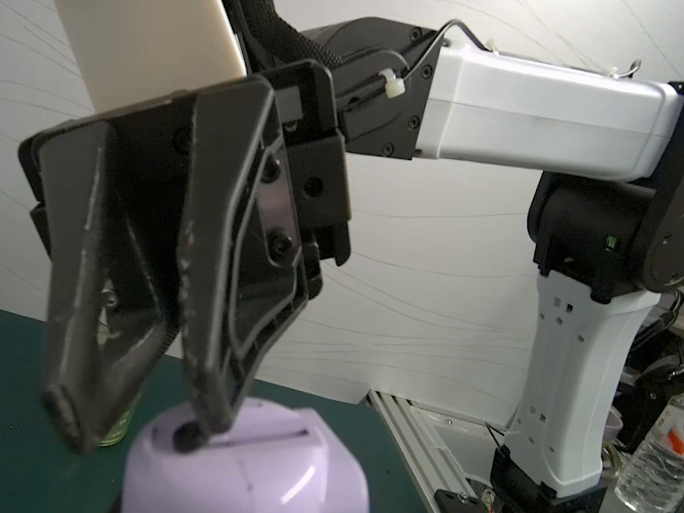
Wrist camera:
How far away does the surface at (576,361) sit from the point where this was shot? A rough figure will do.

Somewhere near 40 cm.

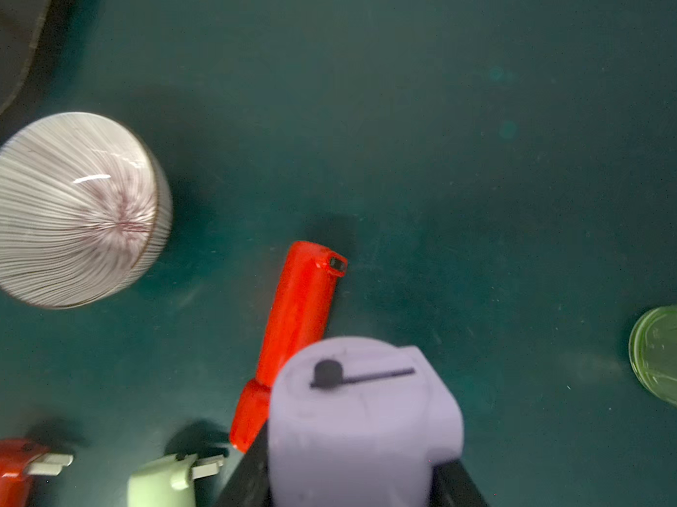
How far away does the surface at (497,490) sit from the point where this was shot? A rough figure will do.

Somewhere near 22 cm.

